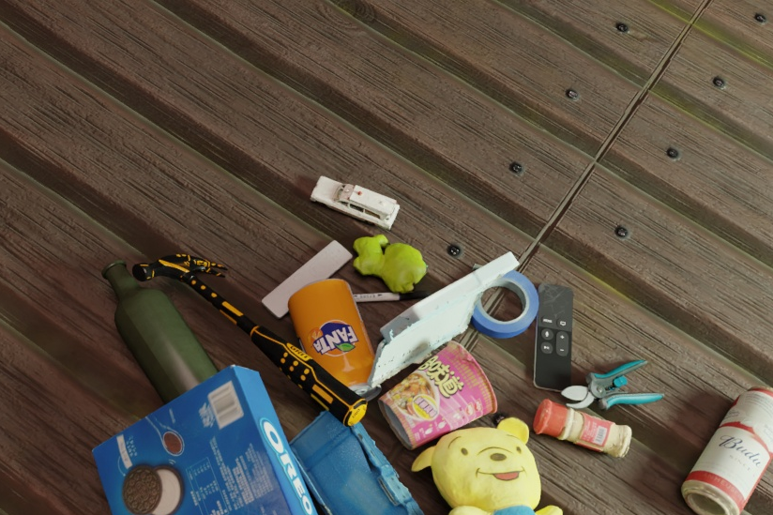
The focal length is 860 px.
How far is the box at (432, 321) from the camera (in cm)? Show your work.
Edge pixels: (372, 366), (518, 262)
Actual size across the view ≈ 20.2 cm
Size in the image = sqrt((518 - 372)^2 + (366 - 262)^2) = 179 px
Distance = focal length * actual size / size in the image = 860 * 20.2 / 179 = 97.1 cm
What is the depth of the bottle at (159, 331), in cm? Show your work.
Edge pixels: (110, 264), (192, 388)
Actual size across the view ≈ 17.2 cm
Size in the image = sqrt((192 - 110)^2 + (388 - 264)^2) = 149 px
Distance = focal length * actual size / size in the image = 860 * 17.2 / 149 = 99.3 cm
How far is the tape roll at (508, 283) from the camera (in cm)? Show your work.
Edge pixels: (529, 279), (481, 333)
Actual size across the view ≈ 9.1 cm
Size in the image = sqrt((529 - 481)^2 + (333 - 279)^2) = 72 px
Distance = focal length * actual size / size in the image = 860 * 9.1 / 72 = 108.7 cm
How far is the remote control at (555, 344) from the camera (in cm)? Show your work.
Edge pixels: (554, 284), (551, 391)
Actual size across the view ≈ 13.4 cm
Size in the image = sqrt((554 - 551)^2 + (391 - 284)^2) = 107 px
Distance = focal length * actual size / size in the image = 860 * 13.4 / 107 = 107.7 cm
